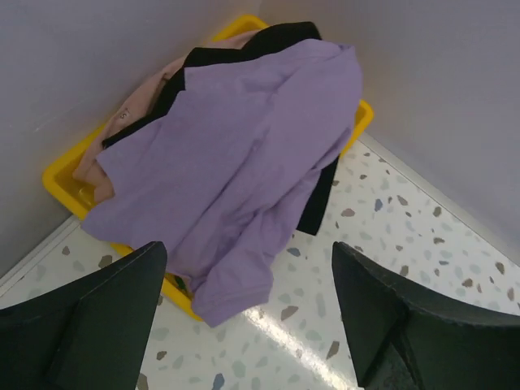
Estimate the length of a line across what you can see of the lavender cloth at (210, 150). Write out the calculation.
True size ≈ 19.4 cm
Edge pixels: (153, 122), (307, 199)
Size in pixels = √((307 − 153)² + (199 − 122)²) = 172 px
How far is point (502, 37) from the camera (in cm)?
31.8
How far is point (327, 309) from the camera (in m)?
0.42
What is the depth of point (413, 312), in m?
0.07
